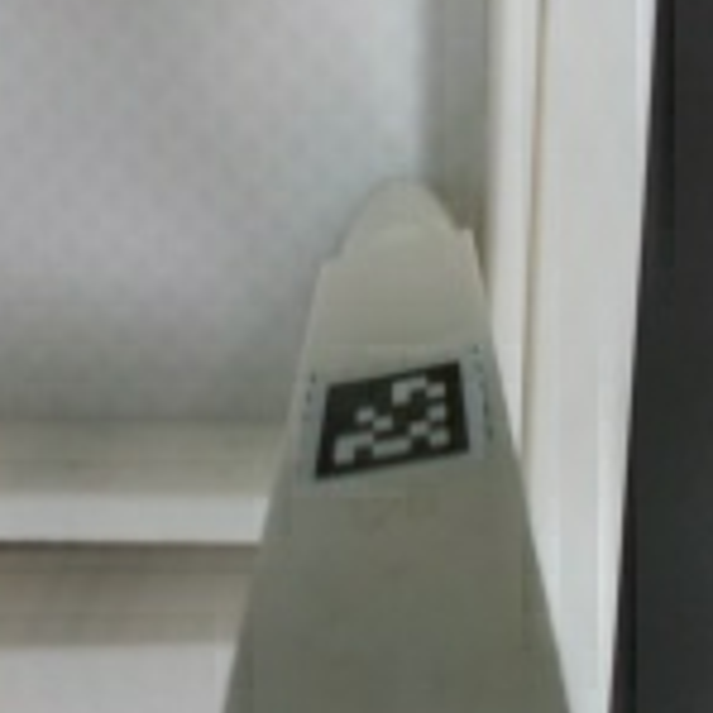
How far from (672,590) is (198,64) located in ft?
0.483

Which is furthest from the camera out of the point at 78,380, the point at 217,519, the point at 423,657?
the point at 78,380

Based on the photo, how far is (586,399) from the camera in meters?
0.164

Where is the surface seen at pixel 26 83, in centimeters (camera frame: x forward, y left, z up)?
(18.4, 7.8, 3.6)

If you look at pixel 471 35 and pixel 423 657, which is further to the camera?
pixel 471 35

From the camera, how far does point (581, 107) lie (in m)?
0.153

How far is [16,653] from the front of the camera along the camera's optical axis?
7.19 inches

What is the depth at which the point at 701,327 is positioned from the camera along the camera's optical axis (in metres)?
0.191

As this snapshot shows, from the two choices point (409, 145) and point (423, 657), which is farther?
point (409, 145)

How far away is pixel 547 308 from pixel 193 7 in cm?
9.0

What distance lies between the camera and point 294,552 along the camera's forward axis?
83mm

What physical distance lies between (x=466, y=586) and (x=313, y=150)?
0.119 metres

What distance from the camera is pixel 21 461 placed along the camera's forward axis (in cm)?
18.3

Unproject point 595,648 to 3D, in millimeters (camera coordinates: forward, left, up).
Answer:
(175, -56, -39)

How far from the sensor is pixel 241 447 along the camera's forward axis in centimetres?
18.7

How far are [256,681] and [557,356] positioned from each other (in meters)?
0.109

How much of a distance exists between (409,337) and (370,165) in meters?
0.068

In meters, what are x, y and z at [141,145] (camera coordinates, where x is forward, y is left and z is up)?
(0.185, 0.052, 0.028)

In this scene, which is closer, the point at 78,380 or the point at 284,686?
the point at 284,686

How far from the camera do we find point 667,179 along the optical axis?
0.606 feet

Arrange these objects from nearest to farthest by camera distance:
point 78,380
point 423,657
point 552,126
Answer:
1. point 423,657
2. point 552,126
3. point 78,380

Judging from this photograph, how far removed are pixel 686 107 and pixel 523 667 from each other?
5.59 inches

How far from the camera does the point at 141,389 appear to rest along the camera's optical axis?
19.7cm
